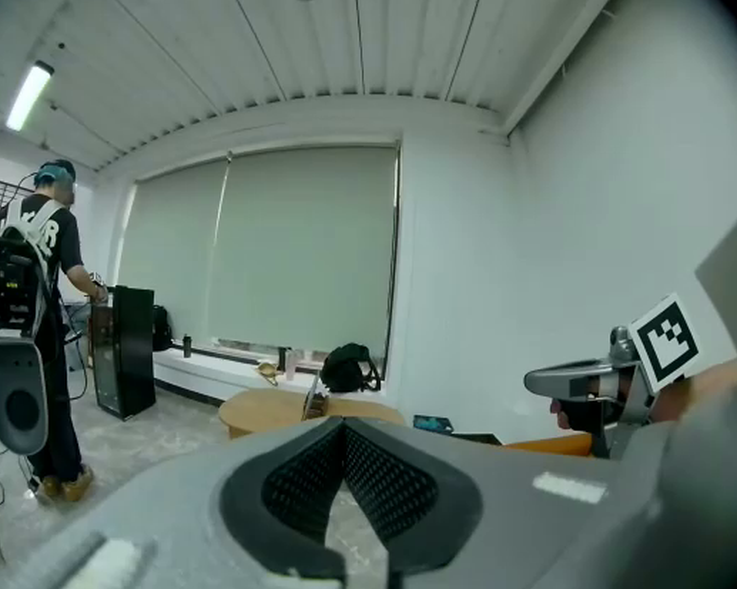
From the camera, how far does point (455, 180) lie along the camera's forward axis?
163.7cm

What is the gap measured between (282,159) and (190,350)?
213.6 centimetres

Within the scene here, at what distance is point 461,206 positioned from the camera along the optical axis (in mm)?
1621

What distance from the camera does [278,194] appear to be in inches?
72.31

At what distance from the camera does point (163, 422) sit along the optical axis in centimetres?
105.3

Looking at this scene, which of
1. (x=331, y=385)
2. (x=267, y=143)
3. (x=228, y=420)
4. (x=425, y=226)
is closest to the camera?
(x=228, y=420)

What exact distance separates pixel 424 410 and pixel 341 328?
0.923 meters

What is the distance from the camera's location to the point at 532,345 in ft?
5.000

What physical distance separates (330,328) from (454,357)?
100.5cm

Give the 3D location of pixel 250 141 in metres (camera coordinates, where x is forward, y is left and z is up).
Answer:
(1.751, 1.127, 1.575)

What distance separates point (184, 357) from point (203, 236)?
49.69 inches

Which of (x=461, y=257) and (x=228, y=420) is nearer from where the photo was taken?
(x=228, y=420)

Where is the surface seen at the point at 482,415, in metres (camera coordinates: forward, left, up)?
(1.506, -0.940, -0.942)

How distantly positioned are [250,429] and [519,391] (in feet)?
6.251

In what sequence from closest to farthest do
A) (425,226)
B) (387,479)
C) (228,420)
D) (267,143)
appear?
(387,479), (228,420), (425,226), (267,143)

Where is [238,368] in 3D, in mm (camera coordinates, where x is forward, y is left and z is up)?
(1660, 1162, -664)

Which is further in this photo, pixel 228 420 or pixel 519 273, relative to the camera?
pixel 519 273

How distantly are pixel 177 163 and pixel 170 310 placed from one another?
178.1 centimetres

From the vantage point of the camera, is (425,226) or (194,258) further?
(194,258)

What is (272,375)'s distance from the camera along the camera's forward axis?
61.88 inches

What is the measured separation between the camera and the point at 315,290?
70.36 inches

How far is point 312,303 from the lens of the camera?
1.781 metres

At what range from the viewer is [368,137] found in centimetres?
181.1
